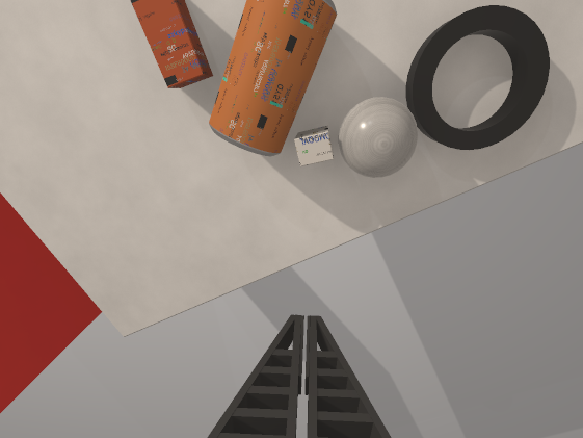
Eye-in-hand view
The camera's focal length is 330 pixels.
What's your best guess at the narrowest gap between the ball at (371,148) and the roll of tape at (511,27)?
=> 0.6 centimeters.
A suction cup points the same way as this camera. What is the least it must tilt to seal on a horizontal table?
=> 21°.
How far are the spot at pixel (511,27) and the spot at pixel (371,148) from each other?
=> 14.3 centimeters.
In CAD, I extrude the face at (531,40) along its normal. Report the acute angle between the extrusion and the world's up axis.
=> 0°.
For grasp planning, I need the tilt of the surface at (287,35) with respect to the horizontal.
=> 14°.
